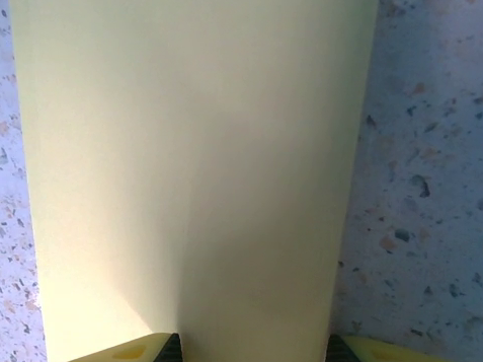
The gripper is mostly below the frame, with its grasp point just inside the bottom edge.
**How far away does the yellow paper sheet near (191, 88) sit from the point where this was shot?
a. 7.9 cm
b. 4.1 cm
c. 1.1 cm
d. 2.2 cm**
a

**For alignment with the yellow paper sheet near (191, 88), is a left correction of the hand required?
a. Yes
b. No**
a

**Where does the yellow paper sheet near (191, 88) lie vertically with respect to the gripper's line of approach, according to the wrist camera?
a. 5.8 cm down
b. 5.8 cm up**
b

